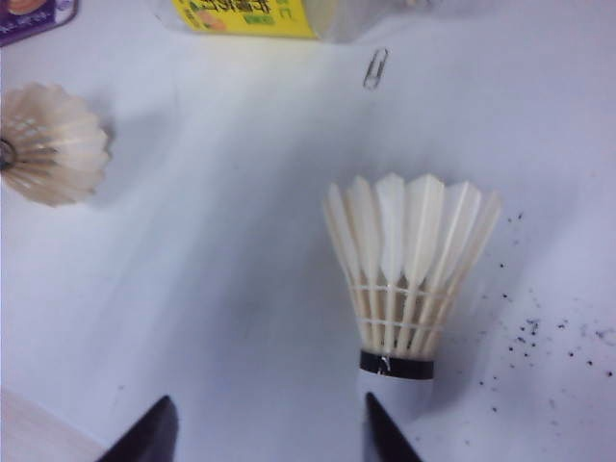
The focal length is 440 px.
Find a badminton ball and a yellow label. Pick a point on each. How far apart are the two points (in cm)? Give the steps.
Badminton ball: pixel (54, 158), depth ≈ 24.6 cm
Yellow label: pixel (232, 16), depth ≈ 25.3 cm
Gap across the image ≈ 12.8 cm
Depth gap = 25.3 − 24.6 = 0.7 cm
Total distance = √(gap across the image² + depth gap²) = √(12.8² + 0.7²) = 12.8 cm
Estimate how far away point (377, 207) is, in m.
0.156
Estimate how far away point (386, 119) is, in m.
0.226
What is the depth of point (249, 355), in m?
0.192
